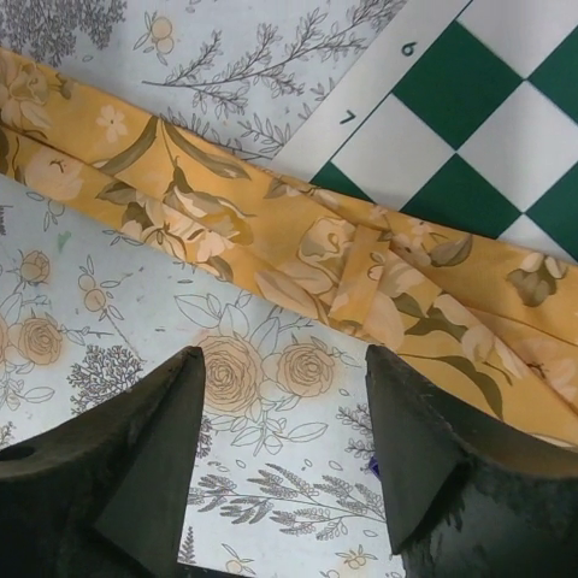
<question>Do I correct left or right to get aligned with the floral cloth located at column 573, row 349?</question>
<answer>Going by the photo, right.</answer>
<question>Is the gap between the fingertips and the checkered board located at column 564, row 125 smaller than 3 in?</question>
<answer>No</answer>
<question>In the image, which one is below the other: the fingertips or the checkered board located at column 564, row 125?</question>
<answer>The fingertips appear below the checkered board located at column 564, row 125 in the image.</answer>
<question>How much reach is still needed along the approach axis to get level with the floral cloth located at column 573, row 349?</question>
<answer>It's 0.030 m.</answer>
